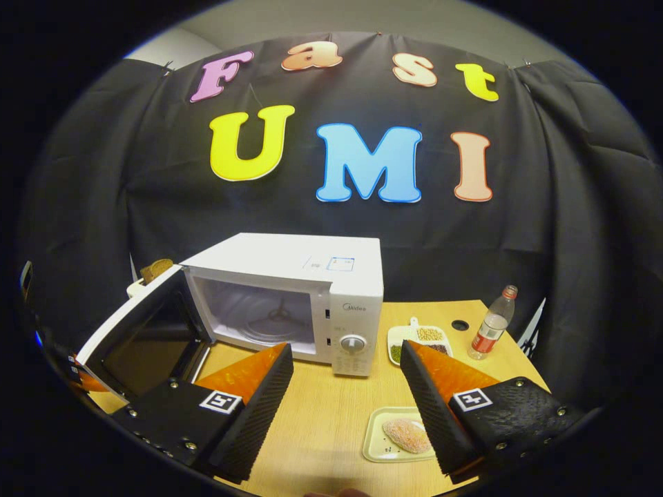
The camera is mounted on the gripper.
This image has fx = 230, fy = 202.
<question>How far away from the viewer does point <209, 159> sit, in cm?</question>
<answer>The depth is 62.1 centimetres.</answer>
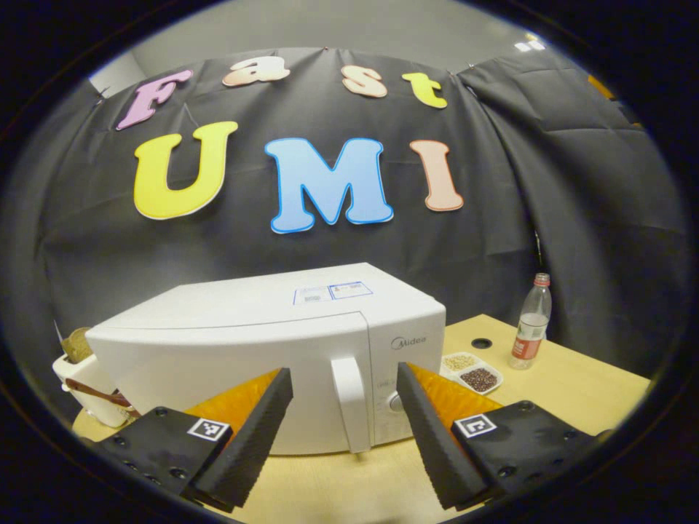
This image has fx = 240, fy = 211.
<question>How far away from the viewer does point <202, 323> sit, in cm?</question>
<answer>The depth is 19.4 centimetres.</answer>
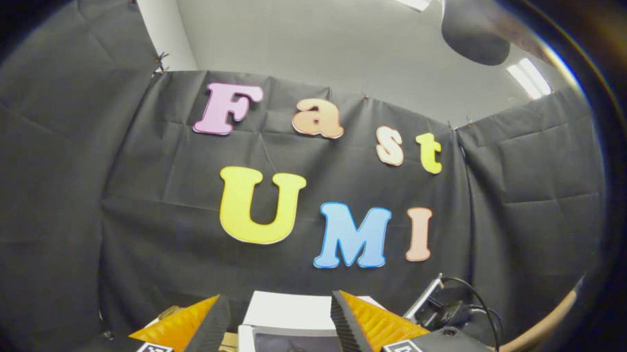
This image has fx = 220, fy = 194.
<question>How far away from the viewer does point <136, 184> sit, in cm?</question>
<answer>The depth is 66.3 centimetres.</answer>
